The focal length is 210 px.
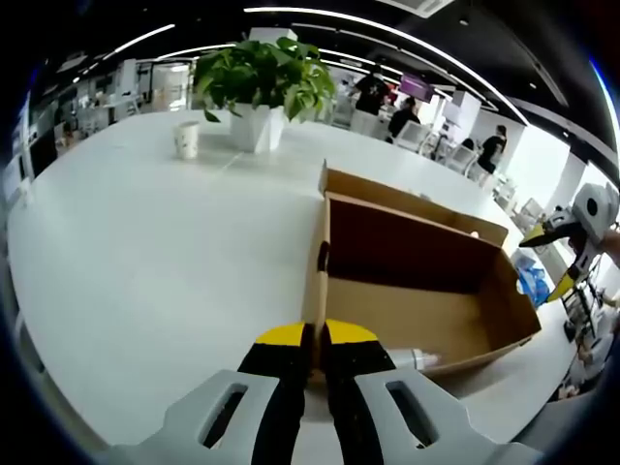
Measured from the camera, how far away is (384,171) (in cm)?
57.1

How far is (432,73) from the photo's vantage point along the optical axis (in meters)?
4.023

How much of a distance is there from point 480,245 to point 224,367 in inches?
13.08

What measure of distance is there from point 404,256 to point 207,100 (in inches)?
20.79

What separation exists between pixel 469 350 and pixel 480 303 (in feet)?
0.310

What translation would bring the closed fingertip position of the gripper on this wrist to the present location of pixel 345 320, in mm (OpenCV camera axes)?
(31, 38, 66)

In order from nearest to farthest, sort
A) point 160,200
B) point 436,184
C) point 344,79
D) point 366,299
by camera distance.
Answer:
1. point 366,299
2. point 160,200
3. point 436,184
4. point 344,79

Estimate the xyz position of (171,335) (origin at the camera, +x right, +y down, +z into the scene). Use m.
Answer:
(-0.138, 0.099, 0.139)

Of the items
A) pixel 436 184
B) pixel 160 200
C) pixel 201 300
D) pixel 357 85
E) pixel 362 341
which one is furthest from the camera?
pixel 357 85

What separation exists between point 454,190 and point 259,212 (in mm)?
743

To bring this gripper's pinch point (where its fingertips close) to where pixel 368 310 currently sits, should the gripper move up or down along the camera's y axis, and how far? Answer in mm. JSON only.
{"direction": "down", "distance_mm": 34}

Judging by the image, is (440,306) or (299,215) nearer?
(440,306)

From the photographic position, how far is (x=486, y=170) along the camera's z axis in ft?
7.660

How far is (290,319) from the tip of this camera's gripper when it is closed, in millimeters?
78

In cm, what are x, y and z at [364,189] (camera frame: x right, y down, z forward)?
(8.3, -7.3, 34.2)

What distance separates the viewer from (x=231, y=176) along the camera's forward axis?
0.368 metres

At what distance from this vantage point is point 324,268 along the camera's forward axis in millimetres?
144

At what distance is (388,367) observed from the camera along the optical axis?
0.204 ft

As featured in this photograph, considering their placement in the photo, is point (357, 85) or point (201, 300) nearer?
point (201, 300)

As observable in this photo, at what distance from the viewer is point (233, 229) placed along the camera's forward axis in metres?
0.265

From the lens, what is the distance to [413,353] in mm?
153

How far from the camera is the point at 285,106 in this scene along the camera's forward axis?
12.88 inches

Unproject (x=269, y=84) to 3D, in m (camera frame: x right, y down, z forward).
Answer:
(-0.099, -0.308, 0.341)

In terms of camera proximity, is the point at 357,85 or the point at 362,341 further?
the point at 357,85

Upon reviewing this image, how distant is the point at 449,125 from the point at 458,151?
937 millimetres

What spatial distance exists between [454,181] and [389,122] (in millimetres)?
2125

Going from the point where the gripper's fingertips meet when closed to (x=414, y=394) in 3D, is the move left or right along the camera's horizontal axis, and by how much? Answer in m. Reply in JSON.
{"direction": "right", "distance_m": 0.035}
